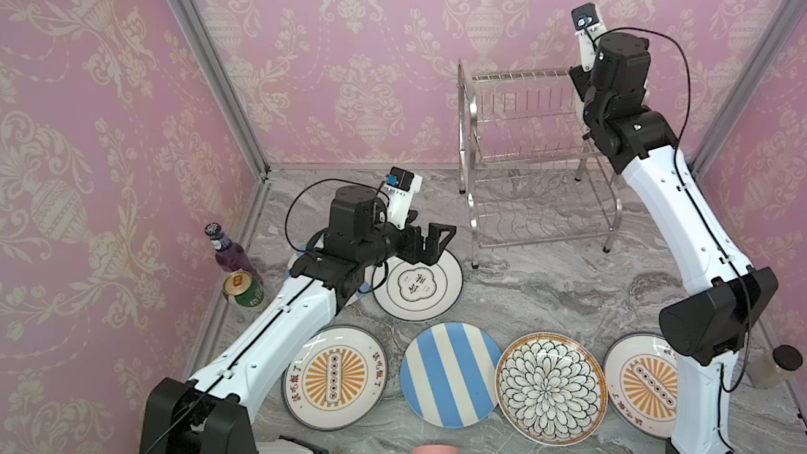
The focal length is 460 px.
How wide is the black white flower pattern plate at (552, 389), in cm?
20.5
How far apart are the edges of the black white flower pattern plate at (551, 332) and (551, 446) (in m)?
0.20
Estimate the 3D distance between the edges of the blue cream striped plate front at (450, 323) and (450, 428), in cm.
19.7
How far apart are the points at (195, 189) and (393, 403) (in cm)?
61.2
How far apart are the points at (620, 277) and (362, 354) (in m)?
0.58
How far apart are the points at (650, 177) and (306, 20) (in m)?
0.76
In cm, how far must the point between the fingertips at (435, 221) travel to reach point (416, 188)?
10.8
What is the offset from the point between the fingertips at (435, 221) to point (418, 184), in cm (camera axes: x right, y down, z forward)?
-2.3, -6.2, -8.6
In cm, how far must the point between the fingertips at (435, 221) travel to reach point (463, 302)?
24.6
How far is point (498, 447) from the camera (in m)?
0.80
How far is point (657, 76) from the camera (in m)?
1.05
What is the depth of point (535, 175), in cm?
122.5
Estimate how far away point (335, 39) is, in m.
0.99
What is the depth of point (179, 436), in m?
0.45
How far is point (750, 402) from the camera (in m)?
0.85
